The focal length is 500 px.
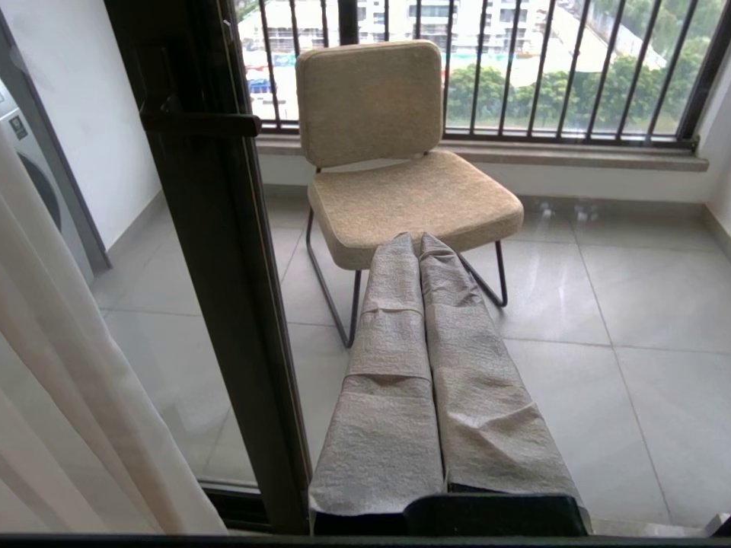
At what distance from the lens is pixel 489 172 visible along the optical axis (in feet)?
6.560

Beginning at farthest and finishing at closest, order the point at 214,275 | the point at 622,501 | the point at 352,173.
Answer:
the point at 352,173 > the point at 622,501 > the point at 214,275

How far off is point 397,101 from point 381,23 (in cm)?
39.9

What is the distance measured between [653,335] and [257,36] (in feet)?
5.707

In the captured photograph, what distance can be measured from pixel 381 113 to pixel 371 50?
19.0 cm

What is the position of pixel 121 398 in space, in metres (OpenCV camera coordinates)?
(-0.246, 0.127, 0.508)

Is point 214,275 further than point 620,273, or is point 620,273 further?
point 620,273

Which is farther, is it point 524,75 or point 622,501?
point 524,75

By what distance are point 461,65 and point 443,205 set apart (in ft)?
2.261

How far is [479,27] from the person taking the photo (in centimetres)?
177.2

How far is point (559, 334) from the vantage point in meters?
1.558

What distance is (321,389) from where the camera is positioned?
56.67 inches

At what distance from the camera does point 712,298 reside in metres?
1.619

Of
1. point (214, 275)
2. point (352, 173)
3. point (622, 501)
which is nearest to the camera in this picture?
point (214, 275)

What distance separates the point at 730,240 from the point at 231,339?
1.825 metres

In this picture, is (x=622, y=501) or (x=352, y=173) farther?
(x=352, y=173)

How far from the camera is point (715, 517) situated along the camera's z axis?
110.1 cm

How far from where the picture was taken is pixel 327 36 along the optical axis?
1.874 m

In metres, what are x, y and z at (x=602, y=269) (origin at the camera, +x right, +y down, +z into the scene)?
(0.852, -0.015, 1.765)

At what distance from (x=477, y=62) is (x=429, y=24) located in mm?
221

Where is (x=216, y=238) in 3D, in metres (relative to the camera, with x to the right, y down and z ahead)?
(-0.170, -0.040, 0.581)

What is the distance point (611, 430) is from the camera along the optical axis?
1.301 meters

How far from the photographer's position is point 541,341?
154.1 centimetres
